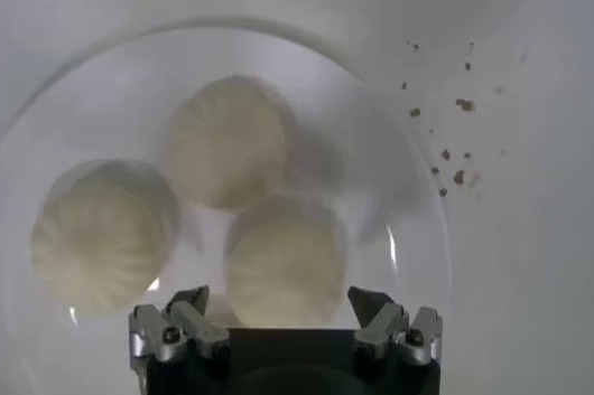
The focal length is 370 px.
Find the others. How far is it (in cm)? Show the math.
Location: (105, 233)
Endpoints: (66, 303), (129, 186)
Size in pixels = √((129 − 66)² + (303 − 186)²) = 133 px
True size ≈ 8.2 cm
Distance from the camera = focal length × true size ÷ size in pixels = 370 × 8.2 ÷ 133 = 22.8 cm
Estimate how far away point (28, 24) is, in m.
0.248
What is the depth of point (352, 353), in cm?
15.4
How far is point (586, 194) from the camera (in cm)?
29.3
